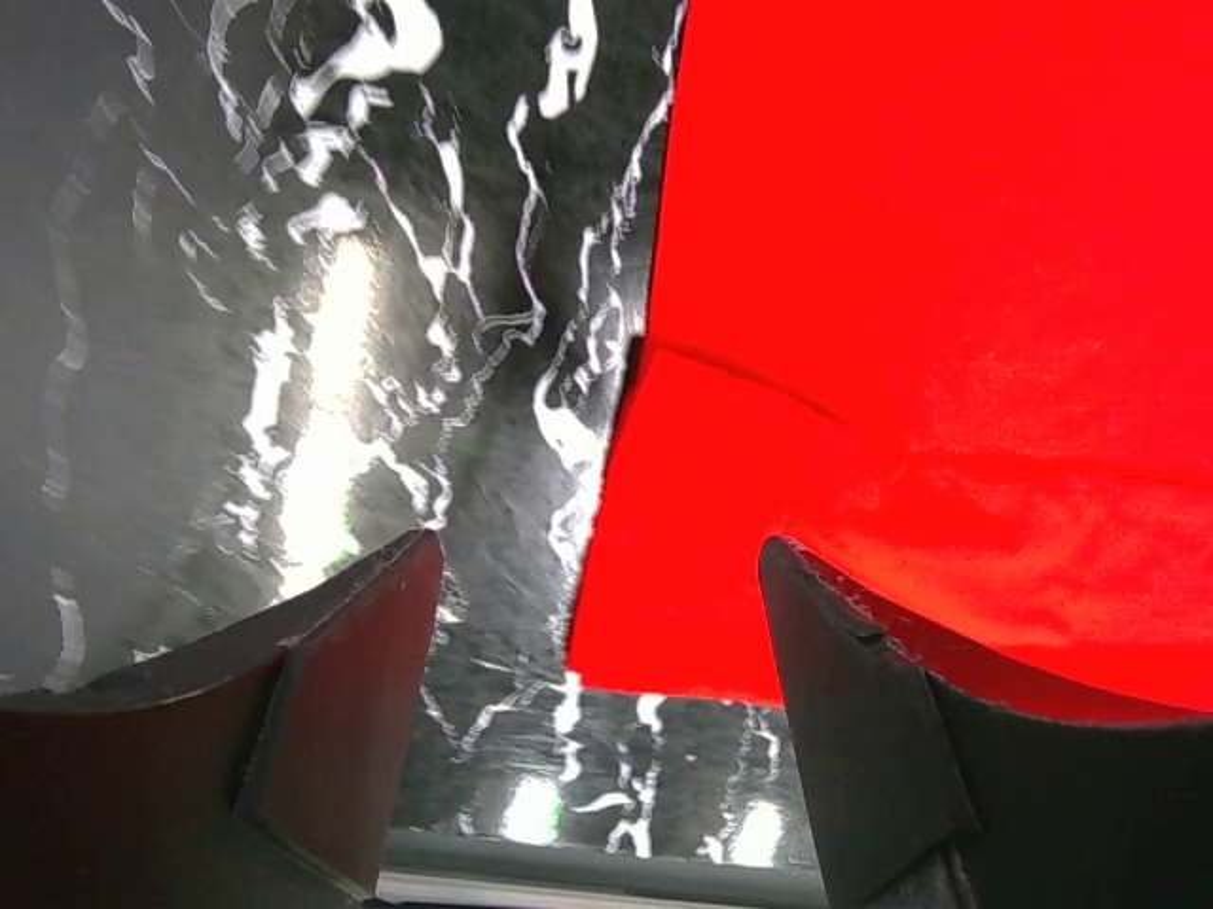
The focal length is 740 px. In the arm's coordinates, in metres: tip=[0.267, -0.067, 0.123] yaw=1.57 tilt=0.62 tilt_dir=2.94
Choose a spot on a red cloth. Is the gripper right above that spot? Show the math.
Red cloth: at (929, 360)
Going straight down, the gripper lands at: (557, 433)
Offset right in the picture ~ 0.135 m
Offset up in the picture ~ 0.025 m
Picture right, in the arm's axes = (cos(yaw), sin(yaw)) = (cos(1.57), sin(1.57)) = (0.001, 1.000)
Picture up, in the arm's axes = (-sin(yaw), cos(yaw)) = (-1.000, 0.001)
Move = offset right * picture right + offset up * picture up = 0.135 * (0.001, 1.000) + 0.025 * (-1.000, 0.001) = (-0.025, 0.135) m
New position = tip + move = (0.267, -0.067) + (-0.025, 0.135) = (0.242, 0.068) m
Length of the move = sqrt((-0.025)**2 + 0.135**2) = 0.137 m
Lined up (within 0.02 m)? 0.137 >= 0.02, so no
